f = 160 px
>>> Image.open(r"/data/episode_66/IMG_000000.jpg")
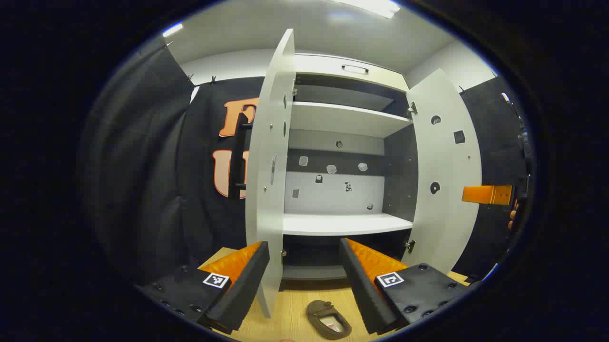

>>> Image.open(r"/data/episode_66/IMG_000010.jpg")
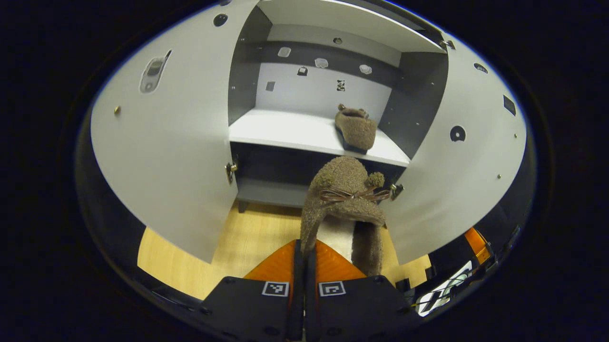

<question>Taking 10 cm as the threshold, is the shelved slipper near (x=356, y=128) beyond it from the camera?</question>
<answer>yep</answer>
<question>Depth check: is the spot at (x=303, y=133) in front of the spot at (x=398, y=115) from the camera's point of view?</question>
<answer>yep</answer>
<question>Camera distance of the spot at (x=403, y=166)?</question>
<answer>about 33.9 cm</answer>
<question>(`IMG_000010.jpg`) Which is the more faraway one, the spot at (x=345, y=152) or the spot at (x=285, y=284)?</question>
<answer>the spot at (x=345, y=152)</answer>
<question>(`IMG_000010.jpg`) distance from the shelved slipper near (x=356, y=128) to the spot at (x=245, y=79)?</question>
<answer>about 33.0 cm</answer>
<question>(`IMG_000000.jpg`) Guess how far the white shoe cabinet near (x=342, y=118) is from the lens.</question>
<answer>about 58.1 cm</answer>
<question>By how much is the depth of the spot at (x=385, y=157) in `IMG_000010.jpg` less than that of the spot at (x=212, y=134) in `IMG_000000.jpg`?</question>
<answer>55.0 cm</answer>
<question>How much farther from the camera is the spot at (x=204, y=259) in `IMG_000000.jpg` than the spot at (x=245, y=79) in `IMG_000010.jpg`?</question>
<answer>48.3 cm</answer>
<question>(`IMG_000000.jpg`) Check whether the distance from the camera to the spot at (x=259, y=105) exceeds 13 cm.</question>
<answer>yep</answer>
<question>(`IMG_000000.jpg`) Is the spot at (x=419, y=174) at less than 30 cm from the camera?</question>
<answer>nope</answer>
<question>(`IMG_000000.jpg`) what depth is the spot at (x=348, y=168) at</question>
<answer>about 73.4 cm</answer>
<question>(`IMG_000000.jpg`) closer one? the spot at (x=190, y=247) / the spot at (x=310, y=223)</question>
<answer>the spot at (x=310, y=223)</answer>
